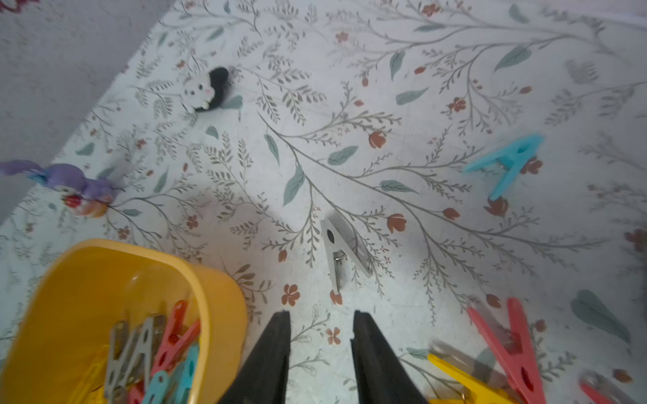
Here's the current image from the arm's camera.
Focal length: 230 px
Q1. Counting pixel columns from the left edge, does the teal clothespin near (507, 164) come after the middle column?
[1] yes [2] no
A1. 1

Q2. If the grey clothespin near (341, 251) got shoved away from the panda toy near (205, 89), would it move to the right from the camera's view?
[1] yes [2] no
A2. 1

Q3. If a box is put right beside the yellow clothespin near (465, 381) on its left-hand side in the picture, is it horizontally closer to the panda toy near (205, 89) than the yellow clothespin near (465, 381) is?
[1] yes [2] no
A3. 1

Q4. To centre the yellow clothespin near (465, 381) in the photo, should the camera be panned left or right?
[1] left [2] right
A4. 2

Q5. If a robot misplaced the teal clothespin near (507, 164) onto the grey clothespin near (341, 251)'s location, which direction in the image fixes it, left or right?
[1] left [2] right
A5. 2

